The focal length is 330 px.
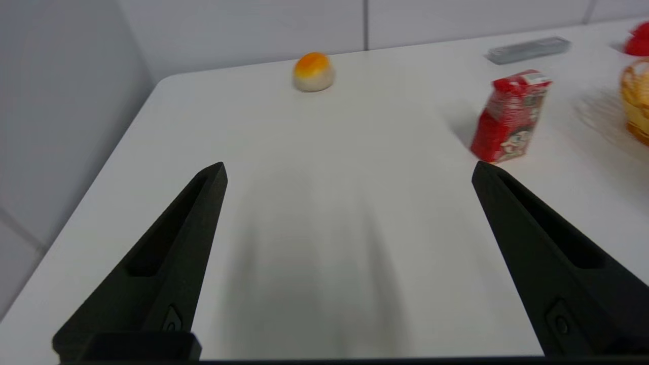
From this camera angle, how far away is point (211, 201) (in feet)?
0.35

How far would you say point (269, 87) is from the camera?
1.673ft

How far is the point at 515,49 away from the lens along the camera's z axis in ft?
1.66

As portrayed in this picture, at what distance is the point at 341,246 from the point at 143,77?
50.7 cm

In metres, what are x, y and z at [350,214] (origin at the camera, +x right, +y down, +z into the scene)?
(0.019, 0.026, 0.308)

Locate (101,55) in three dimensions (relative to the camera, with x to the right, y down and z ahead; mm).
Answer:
(-320, -184, 454)

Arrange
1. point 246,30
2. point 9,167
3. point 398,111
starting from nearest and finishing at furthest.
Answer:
point 9,167
point 398,111
point 246,30

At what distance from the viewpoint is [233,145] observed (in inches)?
15.96

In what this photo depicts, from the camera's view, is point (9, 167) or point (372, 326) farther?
point (9, 167)

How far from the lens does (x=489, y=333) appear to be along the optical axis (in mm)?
220

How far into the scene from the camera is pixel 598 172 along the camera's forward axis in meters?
0.32

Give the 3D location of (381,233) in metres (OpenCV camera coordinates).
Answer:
(0.046, 0.041, 0.289)

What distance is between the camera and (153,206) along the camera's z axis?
340mm

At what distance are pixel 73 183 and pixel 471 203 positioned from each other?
42.5 centimetres

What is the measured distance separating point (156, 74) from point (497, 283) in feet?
2.09

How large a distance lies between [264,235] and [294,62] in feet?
1.25

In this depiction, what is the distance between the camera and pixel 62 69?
0.37 meters

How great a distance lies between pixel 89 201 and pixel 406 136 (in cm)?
36.4

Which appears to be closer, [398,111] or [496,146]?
[496,146]

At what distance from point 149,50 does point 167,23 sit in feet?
0.21

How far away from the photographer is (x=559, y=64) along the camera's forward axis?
19.15 inches

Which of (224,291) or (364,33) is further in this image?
(364,33)

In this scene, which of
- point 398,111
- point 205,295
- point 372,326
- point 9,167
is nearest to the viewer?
point 372,326
